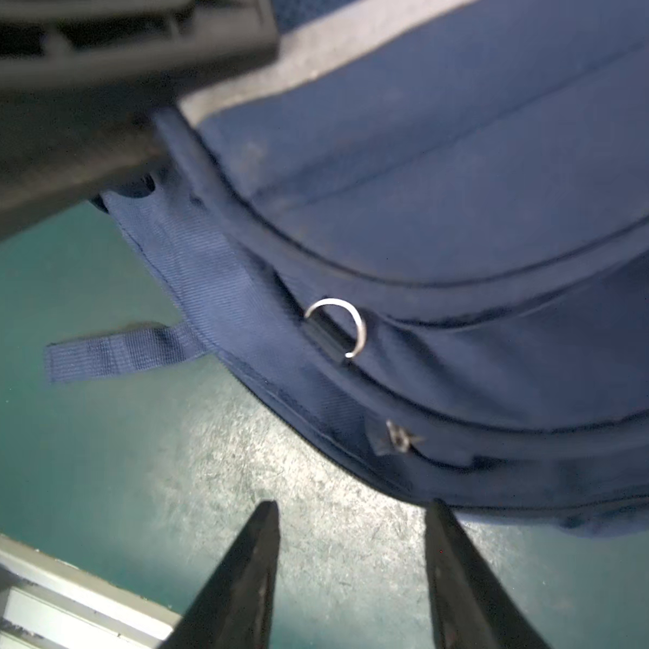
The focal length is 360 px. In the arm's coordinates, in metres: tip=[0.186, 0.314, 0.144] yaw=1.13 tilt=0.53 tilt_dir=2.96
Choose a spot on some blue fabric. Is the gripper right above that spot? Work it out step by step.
Blue fabric: at (147, 348)
Where the gripper would land: (378, 411)
Offset right in the picture ≈ -0.151 m
Offset up in the picture ≈ 0.037 m
Picture right, in the arm's axes = (cos(yaw), sin(yaw)) = (cos(1.13), sin(1.13)) = (0.427, 0.904)
Picture up, in the arm's axes = (-sin(yaw), cos(yaw)) = (-0.904, 0.427)
Move = offset right * picture right + offset up * picture up = -0.151 * (0.427, 0.904) + 0.037 * (-0.904, 0.427) = (-0.098, -0.121) m
Goal = tip + move = (0.186, 0.314) + (-0.098, -0.121) = (0.088, 0.193) m
Length of the move = sqrt((-0.098)^2 + (-0.121)^2) = 0.156 m
Lined up (within 0.02 m)? 0.156 >= 0.02, so no
